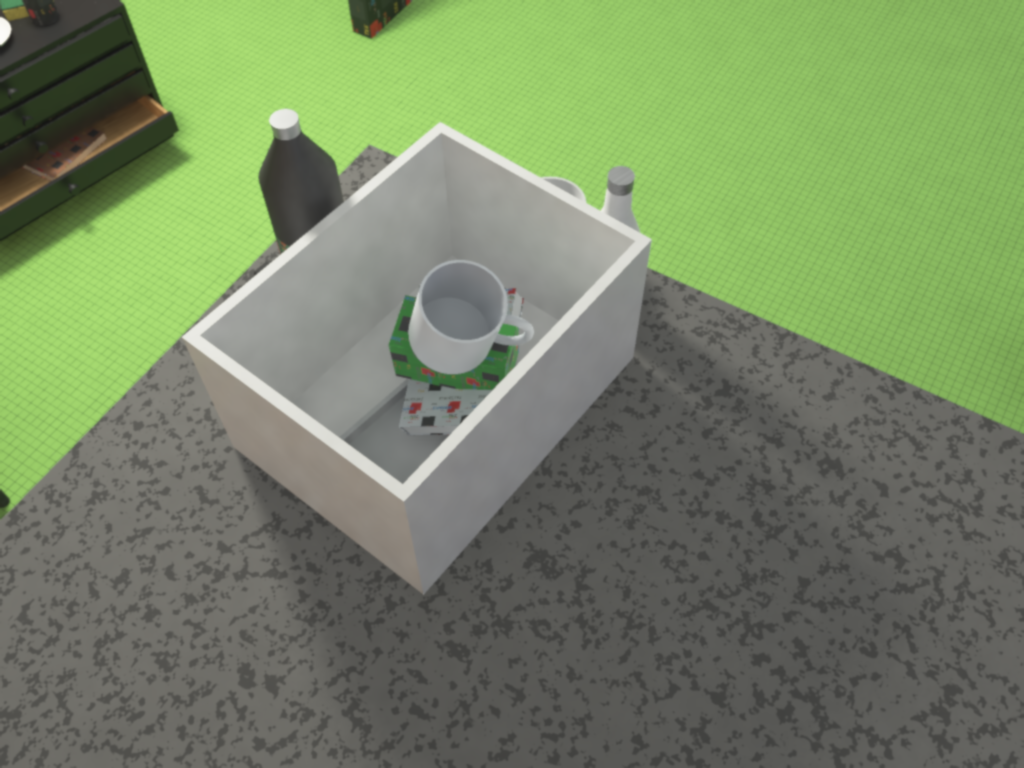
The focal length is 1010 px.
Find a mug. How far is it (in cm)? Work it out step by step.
Position in the image: (461, 315)
Opposite edges: (409, 340), (505, 292)
Size in the image = √((505 − 409)² + (340 − 292)²) = 107 px
Actual size ≈ 11.5 cm
Distance from the camera = focal length × actual size / size in the image = 1010 × 11.5 / 107 = 108.6 cm
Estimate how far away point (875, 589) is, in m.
1.093
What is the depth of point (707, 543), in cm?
112.5
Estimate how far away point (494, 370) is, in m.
1.102
